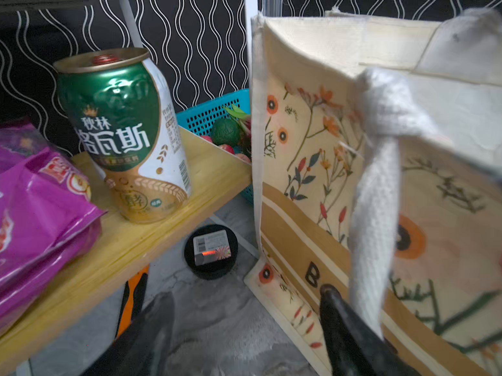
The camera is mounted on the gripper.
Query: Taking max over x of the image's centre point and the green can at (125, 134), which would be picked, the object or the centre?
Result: the centre
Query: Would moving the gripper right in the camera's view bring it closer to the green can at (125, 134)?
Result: no
